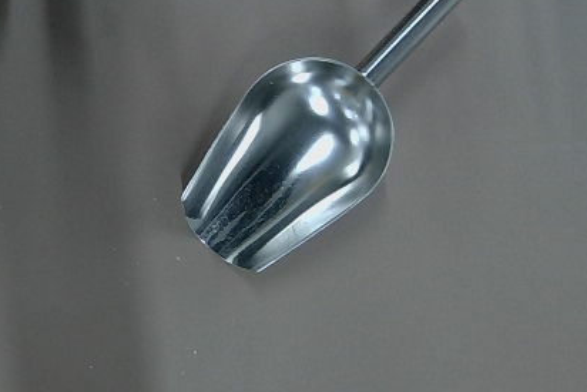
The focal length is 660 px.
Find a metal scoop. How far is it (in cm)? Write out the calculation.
Pixel: (301, 153)
Endpoints: (310, 57), (387, 165)
Size in pixels = sqrt((387 - 310)^2 + (165 - 57)^2) = 133 px
Physical size ≈ 7.9 cm
Depth = focal length * physical size / size in pixels = 660 * 7.9 / 133 = 39.2 cm
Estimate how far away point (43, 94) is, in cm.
44.2
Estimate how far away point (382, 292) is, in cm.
42.8
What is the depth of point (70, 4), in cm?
44.4
